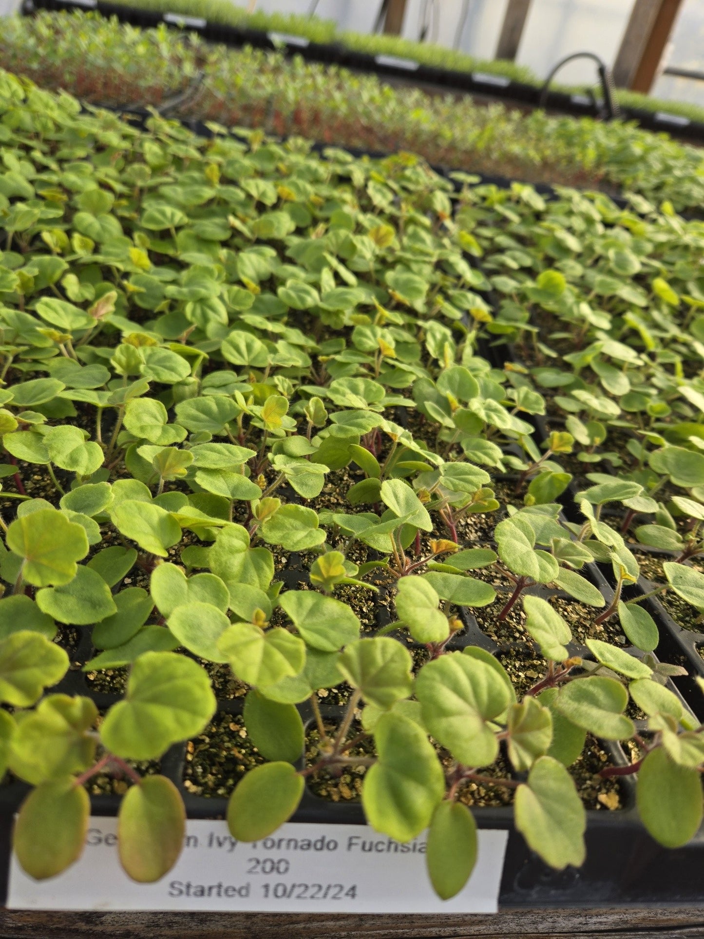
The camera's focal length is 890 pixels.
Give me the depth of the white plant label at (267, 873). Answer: Approximately 183 mm.
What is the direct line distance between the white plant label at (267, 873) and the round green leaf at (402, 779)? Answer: Approximately 37 mm.
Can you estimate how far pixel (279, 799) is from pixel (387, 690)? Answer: Approximately 30 mm.
